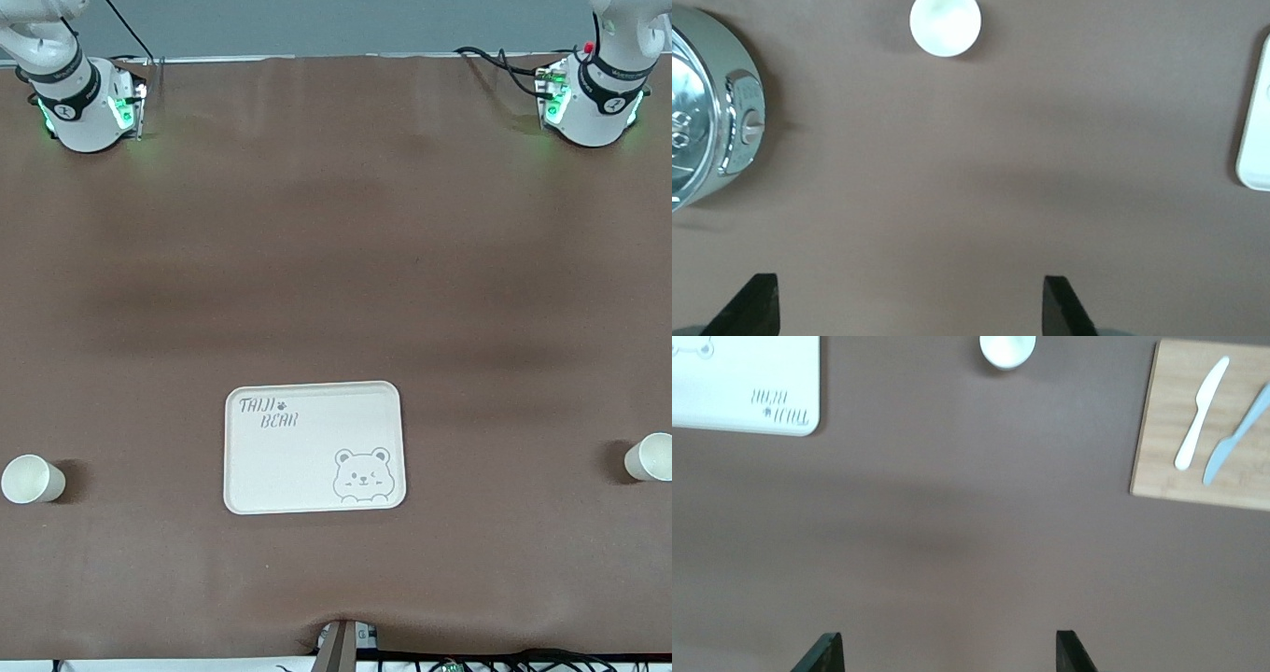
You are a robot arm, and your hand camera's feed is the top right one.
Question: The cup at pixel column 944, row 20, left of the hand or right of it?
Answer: Right.

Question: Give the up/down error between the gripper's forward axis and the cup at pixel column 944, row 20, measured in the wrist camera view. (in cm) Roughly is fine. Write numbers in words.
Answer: Up by sixteen centimetres.

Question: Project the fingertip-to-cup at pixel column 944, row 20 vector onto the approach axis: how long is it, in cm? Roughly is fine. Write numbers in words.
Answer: Thirty-seven centimetres.

